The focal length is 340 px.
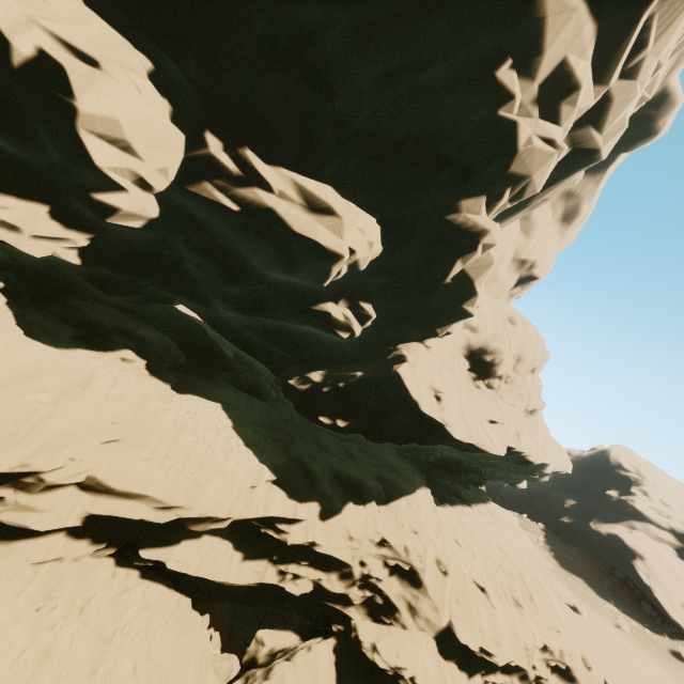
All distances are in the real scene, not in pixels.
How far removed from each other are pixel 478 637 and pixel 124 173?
22.0m

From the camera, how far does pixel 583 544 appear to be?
53719 millimetres

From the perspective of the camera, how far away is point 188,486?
37.4 ft

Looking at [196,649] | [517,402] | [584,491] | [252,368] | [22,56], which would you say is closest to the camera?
[22,56]

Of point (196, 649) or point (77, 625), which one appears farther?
point (196, 649)

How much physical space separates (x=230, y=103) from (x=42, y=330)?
405 inches

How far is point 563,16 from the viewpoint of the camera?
39.1ft

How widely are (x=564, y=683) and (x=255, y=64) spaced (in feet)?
98.9

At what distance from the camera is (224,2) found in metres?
12.1

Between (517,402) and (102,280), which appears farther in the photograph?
(517,402)

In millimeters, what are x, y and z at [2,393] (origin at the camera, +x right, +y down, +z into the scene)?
(-8705, 1330, 8773)

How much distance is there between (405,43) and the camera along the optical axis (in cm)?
1209

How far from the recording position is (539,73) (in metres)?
12.8

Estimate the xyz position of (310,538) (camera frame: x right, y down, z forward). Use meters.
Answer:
(-1.26, 7.85, 13.70)

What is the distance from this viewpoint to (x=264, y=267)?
46.9 ft

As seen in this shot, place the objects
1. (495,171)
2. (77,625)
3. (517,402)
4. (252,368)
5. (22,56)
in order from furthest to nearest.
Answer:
1. (252,368)
2. (517,402)
3. (495,171)
4. (77,625)
5. (22,56)

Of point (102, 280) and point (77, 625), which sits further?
point (102, 280)

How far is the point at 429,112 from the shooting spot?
13.5 metres

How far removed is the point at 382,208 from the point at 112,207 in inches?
393

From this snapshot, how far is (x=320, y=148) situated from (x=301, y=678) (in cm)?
1927

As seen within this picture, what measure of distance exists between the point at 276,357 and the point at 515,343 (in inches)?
600

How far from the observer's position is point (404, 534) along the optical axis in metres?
16.7

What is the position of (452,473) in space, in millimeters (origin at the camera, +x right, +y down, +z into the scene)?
(9996, 11928, 30906)
